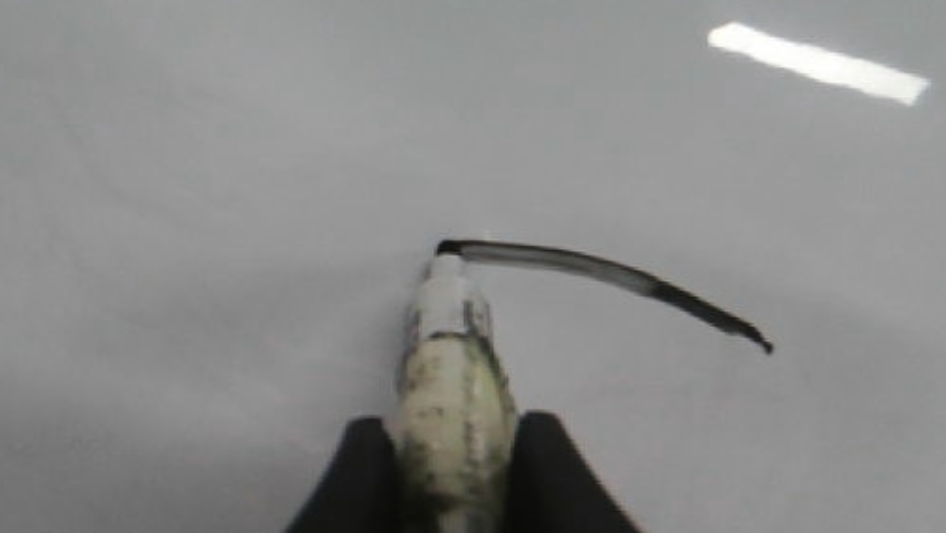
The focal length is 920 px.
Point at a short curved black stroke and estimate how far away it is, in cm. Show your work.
Location: (605, 271)
Endpoints: (457, 238), (755, 326)
Size in pixels = √((755 - 457)² + (326 - 238)²) = 311 px
Physical size ≈ 5.9 cm
Depth = focal length · physical size / size in pixels = 920 · 5.9 / 311 = 17.5 cm
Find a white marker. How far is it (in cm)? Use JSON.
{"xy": [457, 370], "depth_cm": 13.0}
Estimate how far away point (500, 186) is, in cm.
17.7
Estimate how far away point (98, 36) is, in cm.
18.3
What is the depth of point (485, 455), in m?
0.114
